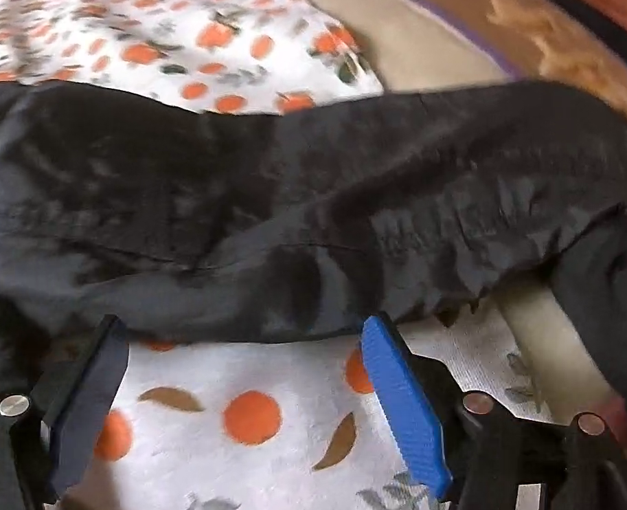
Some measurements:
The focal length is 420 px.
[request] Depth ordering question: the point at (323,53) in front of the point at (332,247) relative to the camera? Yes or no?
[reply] No.
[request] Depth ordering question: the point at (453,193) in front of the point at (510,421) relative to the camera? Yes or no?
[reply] No.
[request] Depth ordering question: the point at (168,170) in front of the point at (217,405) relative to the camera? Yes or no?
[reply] No.
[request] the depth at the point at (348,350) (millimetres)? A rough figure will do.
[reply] About 164 millimeters.
